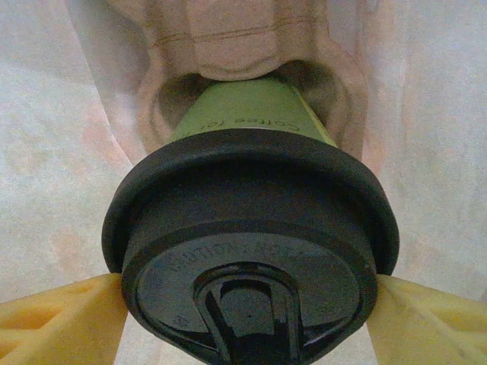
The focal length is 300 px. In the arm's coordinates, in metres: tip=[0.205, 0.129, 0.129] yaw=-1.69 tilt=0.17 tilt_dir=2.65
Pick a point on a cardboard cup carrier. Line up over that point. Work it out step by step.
Cardboard cup carrier: pixel (243, 38)
Going straight down, the gripper lands at: (246, 289)
Offset right in the image ~ -0.006 m
Offset up in the image ~ 0.059 m
Image right, in the arm's axes = (cos(yaw), sin(yaw)) = (cos(-1.69), sin(-1.69)) = (-0.119, -0.993)
Image up, in the arm's axes = (-sin(yaw), cos(yaw)) = (0.993, -0.119)
Move = offset right * image right + offset up * image up = -0.006 * (-0.119, -0.993) + 0.059 * (0.993, -0.119) = (0.059, -0.001) m
New position = tip + move = (0.205, 0.129) + (0.059, -0.001) = (0.264, 0.128) m
Distance to move = sqrt(0.059**2 + (-0.001)**2) = 0.059 m
Already lined up (within 0.02 m)? 0.059 >= 0.02, so no
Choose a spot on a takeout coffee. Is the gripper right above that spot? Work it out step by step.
Takeout coffee: pixel (247, 220)
Going straight down, the gripper lands at: (246, 289)
Offset right in the image ~ 0.001 m
Offset up in the image ~ 0.036 m
Image right, in the arm's axes = (cos(yaw), sin(yaw)) = (cos(-1.69), sin(-1.69)) = (-0.119, -0.993)
Image up, in the arm's axes = (-sin(yaw), cos(yaw)) = (0.993, -0.119)
Move = offset right * image right + offset up * image up = 0.001 * (-0.119, -0.993) + 0.036 * (0.993, -0.119) = (0.036, -0.005) m
New position = tip + move = (0.205, 0.129) + (0.036, -0.005) = (0.241, 0.124) m
Distance to move = sqrt(0.036**2 + (-0.005)**2) = 0.036 m
Lined up (within 0.02 m)? 0.036 >= 0.02, so no
